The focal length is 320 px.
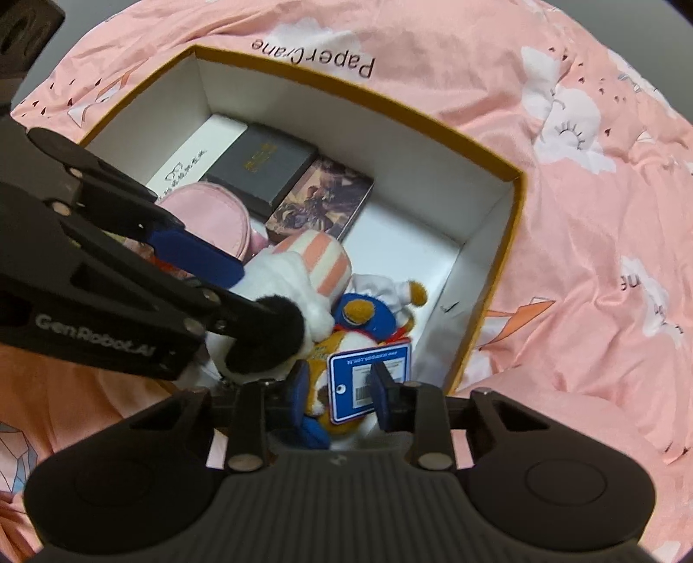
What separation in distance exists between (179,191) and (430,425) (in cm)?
23.7

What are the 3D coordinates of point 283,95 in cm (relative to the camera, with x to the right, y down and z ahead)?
(-4.5, -15.7, 22.2)

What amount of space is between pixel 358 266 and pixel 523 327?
0.142m

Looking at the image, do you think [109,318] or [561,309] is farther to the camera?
[561,309]

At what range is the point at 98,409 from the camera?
0.211 m

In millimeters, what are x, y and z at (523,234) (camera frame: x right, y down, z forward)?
(148, -47, 229)

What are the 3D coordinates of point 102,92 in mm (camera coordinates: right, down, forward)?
(-311, -263, 275)

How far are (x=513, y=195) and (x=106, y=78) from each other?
52.5 centimetres

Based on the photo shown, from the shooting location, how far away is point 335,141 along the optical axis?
9.72 inches

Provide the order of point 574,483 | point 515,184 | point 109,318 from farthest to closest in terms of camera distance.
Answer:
point 515,184, point 109,318, point 574,483

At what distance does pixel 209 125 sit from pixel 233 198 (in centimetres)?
11.5

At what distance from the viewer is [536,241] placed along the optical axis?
227 millimetres

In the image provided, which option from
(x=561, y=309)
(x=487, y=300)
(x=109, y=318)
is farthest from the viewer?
(x=561, y=309)

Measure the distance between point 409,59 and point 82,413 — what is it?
46.4cm

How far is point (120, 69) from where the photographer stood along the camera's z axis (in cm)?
29.4

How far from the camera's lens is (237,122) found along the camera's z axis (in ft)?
0.900

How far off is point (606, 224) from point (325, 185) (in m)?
0.297

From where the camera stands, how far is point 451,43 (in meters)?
0.248

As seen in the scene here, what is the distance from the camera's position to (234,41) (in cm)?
30.6

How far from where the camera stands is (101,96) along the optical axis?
264 mm

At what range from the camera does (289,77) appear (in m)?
0.202

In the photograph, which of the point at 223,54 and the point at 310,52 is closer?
the point at 223,54

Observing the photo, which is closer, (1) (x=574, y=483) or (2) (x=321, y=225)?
(1) (x=574, y=483)
